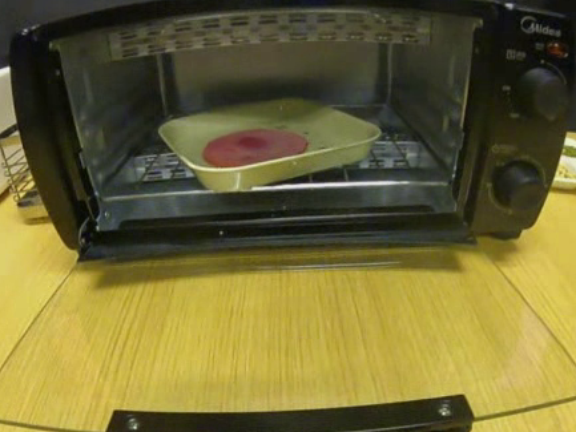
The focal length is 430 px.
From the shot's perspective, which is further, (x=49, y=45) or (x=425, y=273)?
(x=425, y=273)

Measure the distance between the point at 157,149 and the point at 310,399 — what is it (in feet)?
0.840

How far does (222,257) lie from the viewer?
0.278 meters

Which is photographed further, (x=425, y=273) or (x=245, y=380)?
(x=425, y=273)

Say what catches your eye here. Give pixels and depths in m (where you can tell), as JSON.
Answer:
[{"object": "pale yellow tray", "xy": [345, 134]}, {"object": "black electric oven", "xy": [523, 65], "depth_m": 0.192}, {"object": "wire basket", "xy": [16, 170]}]

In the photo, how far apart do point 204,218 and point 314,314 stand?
0.095m

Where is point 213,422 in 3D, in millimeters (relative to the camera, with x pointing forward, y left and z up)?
(137, 29, -84)

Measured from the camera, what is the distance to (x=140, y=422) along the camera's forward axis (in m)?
0.136

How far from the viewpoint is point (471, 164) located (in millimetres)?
231

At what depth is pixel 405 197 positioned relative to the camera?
0.862ft

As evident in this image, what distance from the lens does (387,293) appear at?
9.40 inches

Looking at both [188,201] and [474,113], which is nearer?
[474,113]

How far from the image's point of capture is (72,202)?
9.69 inches

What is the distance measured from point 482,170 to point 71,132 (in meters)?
0.244

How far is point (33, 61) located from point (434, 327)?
276 millimetres

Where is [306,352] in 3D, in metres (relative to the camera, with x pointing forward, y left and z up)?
(0.201, -0.009, -0.077)

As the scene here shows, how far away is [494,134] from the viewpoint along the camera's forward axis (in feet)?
0.710

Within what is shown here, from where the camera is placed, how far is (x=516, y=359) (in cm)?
18.5
